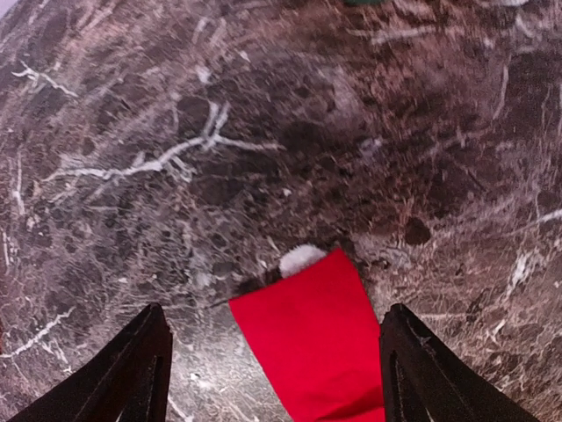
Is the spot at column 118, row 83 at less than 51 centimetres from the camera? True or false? true
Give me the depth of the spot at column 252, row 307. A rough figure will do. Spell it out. eighteen centimetres
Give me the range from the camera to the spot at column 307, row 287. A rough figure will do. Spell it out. seventeen centimetres
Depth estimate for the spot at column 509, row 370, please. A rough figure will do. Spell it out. fourteen centimetres
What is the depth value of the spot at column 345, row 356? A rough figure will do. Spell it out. sixteen centimetres
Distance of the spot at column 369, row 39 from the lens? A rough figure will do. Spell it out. sixteen centimetres
